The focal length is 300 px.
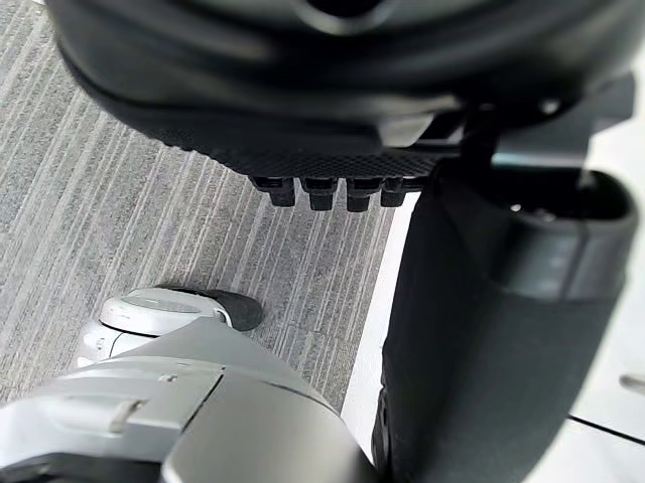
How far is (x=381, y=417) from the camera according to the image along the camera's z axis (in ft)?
0.25

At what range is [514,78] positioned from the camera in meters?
0.04

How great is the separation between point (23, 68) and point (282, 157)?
0.76 metres

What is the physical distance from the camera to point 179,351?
152mm

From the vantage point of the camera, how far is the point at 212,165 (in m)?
0.58

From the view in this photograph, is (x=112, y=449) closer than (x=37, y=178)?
Yes

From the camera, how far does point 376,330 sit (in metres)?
0.57

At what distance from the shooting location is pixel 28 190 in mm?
494

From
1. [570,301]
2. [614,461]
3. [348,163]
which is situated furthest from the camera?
[614,461]

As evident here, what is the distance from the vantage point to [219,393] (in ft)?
0.23

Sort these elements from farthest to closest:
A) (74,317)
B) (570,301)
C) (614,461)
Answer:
1. (74,317)
2. (614,461)
3. (570,301)

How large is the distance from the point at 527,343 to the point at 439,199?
0.080ft

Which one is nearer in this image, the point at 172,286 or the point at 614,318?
the point at 614,318

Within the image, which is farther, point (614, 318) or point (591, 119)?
point (614, 318)

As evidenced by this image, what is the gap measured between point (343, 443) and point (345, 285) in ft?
1.81

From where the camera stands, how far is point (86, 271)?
1.667 ft

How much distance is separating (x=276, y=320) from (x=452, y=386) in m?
0.57

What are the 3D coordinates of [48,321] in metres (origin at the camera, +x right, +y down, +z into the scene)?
(-0.470, 0.107, 0.488)

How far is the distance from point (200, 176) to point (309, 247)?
9.74 inches

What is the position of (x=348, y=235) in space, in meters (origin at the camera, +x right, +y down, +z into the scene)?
(0.026, -0.043, 0.642)

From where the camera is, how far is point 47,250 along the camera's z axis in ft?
1.62

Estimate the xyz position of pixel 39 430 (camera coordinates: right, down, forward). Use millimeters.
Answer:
(-62, 37, 61)
